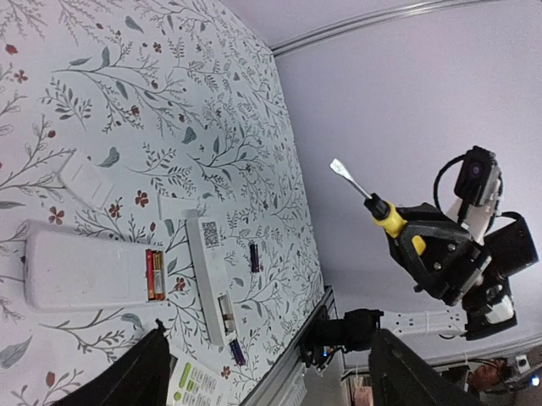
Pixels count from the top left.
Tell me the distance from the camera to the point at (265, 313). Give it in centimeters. Looks like 43.0 cm.
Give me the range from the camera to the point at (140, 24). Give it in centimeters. Depth: 28.7 cm.
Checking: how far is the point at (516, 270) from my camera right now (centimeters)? Estimated at 23.3 cm.
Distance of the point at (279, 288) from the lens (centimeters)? It's about 49.4 cm away.
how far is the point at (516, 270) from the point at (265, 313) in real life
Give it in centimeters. Estimated: 35.6 cm.
